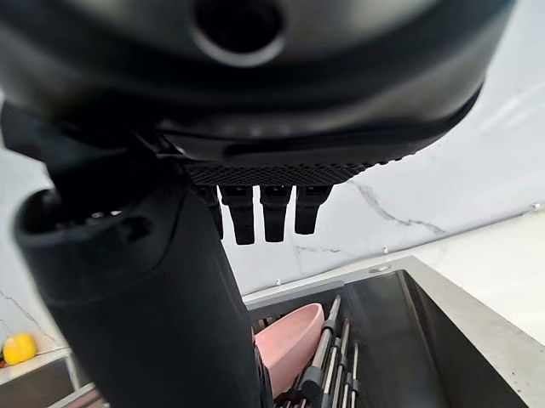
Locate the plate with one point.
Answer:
[288, 347]

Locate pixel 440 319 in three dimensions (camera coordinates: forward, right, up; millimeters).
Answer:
(124, 81, -50)

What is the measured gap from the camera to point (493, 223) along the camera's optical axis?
0.398m

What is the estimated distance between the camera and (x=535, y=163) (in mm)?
369

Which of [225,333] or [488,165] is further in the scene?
[488,165]

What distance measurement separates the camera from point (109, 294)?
4.9cm

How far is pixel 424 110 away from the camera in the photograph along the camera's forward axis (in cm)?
5.5

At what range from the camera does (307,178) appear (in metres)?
0.094

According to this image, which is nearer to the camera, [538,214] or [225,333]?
[225,333]

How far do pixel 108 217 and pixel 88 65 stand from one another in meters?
0.026

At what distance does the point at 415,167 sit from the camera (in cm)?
43.2

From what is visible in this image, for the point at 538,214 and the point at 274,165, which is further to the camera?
the point at 538,214

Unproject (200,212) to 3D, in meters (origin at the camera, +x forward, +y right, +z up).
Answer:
(0.062, -0.017, 0.001)

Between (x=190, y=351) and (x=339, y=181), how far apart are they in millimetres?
74

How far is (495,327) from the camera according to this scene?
9.7 cm

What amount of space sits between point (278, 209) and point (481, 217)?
394 mm

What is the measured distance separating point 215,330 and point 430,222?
1.514 feet

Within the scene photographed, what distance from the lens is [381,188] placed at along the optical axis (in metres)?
0.457
